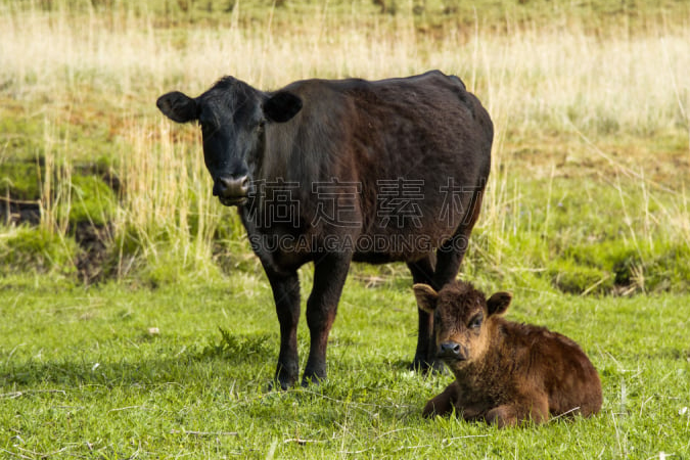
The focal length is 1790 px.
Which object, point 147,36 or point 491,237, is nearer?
point 491,237

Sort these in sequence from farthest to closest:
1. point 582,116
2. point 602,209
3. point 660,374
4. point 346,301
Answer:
point 582,116 > point 602,209 > point 346,301 > point 660,374

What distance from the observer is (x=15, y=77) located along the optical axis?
36912 mm

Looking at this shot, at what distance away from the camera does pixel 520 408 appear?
1096 cm

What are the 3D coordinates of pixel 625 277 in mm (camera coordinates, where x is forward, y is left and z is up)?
(22446, -3513, -596)

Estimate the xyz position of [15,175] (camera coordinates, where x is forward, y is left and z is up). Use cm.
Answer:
(2659, 487, 81)

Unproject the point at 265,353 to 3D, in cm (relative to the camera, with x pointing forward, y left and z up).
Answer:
(1527, 68, -105)

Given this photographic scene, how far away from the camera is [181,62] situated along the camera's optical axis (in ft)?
127

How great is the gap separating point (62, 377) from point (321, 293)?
85.4 inches

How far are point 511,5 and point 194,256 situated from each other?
3319cm

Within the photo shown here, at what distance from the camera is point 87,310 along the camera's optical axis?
20265 mm

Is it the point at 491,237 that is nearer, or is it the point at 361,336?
the point at 361,336

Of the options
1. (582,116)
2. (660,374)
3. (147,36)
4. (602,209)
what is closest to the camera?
(660,374)

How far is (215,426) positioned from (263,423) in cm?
38

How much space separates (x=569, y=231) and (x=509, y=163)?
5.01 metres

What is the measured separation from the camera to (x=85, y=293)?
21.7 meters

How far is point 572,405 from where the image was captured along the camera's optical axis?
11280 mm

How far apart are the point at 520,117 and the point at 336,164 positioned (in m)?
20.9

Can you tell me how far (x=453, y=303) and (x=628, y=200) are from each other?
15.5m

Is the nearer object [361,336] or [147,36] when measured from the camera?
[361,336]

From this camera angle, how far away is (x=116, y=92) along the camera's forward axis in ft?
118

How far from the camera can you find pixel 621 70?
1457 inches

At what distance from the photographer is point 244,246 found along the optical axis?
23.3 metres
